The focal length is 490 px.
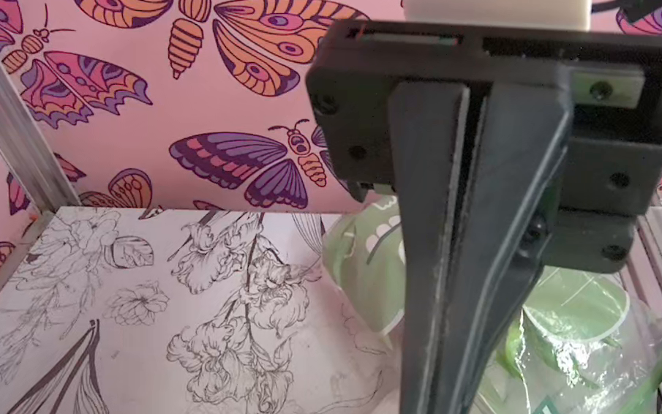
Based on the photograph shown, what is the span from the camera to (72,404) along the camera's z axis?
517 millimetres

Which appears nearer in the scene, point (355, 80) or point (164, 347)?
point (355, 80)

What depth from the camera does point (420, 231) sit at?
0.113 m

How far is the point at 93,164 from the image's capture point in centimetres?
71.8

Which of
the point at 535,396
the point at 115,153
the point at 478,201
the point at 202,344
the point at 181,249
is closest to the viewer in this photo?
the point at 478,201

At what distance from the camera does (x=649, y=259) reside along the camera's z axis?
0.535 m

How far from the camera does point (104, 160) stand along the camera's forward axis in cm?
71.0

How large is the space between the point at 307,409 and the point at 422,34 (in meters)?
0.410

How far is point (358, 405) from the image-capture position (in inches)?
18.63

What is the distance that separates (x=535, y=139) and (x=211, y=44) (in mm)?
517

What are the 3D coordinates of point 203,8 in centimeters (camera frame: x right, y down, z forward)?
(-12.4, -19.3, 55.1)

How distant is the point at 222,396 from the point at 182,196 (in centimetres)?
30.9

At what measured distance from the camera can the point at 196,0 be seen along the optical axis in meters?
0.546

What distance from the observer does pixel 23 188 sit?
0.713m

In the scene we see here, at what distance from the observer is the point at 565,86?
11.6 cm

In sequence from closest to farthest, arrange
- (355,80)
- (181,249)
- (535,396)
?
(355,80)
(535,396)
(181,249)

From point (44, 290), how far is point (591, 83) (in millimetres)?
636

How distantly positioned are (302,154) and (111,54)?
0.746 ft

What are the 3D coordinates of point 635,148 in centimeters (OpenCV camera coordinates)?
(8.5, -1.6, 12.5)

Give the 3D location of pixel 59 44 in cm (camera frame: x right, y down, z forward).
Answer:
(-28.4, -16.5, 60.9)

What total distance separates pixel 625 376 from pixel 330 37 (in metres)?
0.385

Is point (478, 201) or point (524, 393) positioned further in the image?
point (524, 393)

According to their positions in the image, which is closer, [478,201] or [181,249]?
[478,201]
